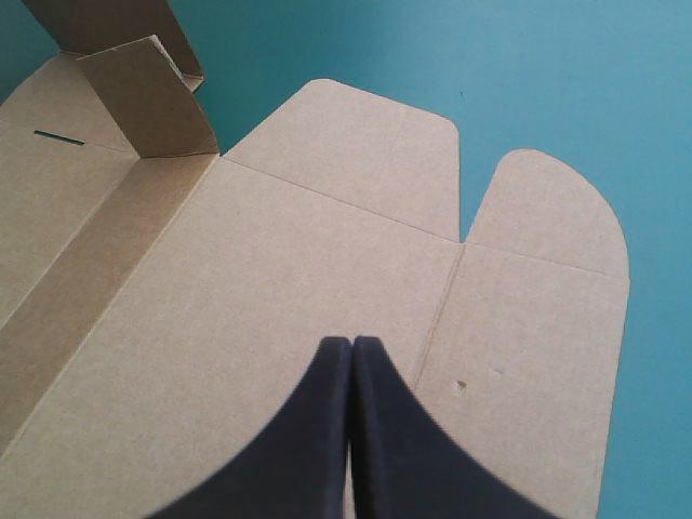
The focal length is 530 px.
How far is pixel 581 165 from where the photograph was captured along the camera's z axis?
376mm

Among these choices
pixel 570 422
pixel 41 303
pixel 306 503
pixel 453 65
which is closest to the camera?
pixel 306 503

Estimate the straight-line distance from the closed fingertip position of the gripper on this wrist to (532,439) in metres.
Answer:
0.20

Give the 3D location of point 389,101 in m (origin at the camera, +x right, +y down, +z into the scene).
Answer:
(0.037, -0.110, 0.441)

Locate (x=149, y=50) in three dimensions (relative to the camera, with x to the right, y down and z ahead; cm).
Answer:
(-12.3, -11.6, 33.8)

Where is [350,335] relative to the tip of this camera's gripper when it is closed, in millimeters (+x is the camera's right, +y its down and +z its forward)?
(2, 30, 204)

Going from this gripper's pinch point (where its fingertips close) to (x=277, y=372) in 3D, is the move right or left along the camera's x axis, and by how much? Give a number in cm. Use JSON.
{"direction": "left", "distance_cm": 4.1}

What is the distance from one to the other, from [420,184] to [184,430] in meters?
0.22

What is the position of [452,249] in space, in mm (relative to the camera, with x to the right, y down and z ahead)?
(71, 10, 351)

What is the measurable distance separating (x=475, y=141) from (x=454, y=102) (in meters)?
0.05

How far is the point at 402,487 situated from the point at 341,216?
1.044 ft

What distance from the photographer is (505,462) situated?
27.3cm

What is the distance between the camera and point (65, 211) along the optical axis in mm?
404

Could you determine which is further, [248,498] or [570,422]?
[570,422]

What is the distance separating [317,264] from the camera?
361mm

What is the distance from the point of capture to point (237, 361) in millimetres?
324

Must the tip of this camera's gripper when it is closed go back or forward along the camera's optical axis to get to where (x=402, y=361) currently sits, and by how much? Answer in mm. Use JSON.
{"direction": "forward", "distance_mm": 189}

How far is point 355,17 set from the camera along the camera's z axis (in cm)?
51.2

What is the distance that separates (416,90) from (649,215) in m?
0.20

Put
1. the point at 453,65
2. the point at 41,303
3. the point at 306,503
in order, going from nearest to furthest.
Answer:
the point at 306,503 < the point at 41,303 < the point at 453,65

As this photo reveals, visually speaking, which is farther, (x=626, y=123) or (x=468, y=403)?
(x=626, y=123)

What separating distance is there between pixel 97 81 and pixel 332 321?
225 millimetres

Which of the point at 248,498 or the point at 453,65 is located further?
the point at 453,65

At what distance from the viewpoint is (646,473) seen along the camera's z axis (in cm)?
26.2

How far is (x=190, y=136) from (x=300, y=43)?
16.2 cm

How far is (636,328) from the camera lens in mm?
304

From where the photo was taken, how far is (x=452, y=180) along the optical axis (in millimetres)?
385
